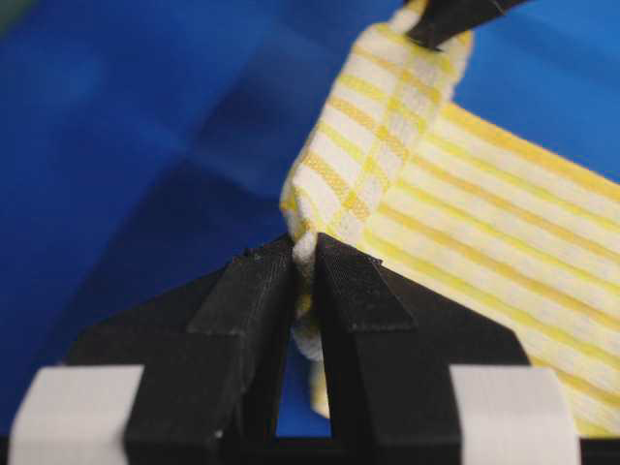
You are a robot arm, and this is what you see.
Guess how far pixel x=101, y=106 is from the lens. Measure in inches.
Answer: Approximately 9.6 inches.
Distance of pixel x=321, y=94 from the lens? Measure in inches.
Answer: Its depth is about 10.0 inches.
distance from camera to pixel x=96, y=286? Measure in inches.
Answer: The depth is 8.6 inches.
